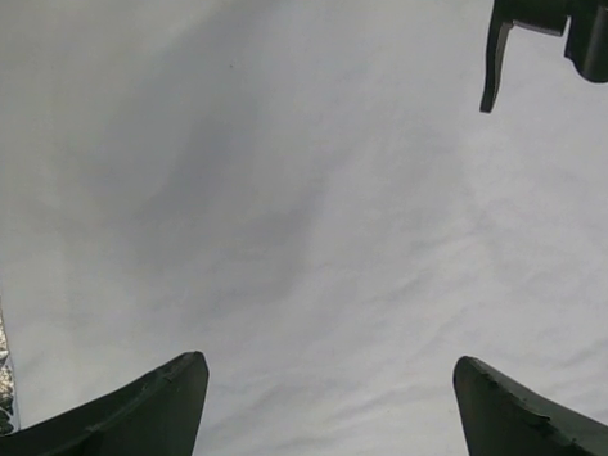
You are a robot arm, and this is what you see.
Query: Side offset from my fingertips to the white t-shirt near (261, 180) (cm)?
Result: 3.0 cm to the left
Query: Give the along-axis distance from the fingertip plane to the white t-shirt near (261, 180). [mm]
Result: 95 mm
